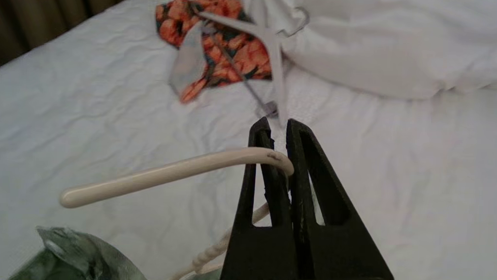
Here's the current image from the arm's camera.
Q: What depth would a depth sensor at the camera report for point <40, 1>? Report lengths in cm. Format: JSON
A: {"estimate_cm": 135.5}
Q: Which object has the greater depth, point <158, 212> or point <385, 143>? Format: JSON
A: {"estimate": "point <385, 143>"}
Q: need distance point <385, 143> to point <451, 118>
Report lengths in cm. Format: JSON
A: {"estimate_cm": 21.6}
Q: If I'm looking through this camera, how far away is point <0, 124>? Report lengths in cm. Format: JSON
A: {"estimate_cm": 65.5}
Q: In this photo, does point <465, 178> lie less than 100 centimetres from the point the shot was taken from? Format: JSON
A: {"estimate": true}
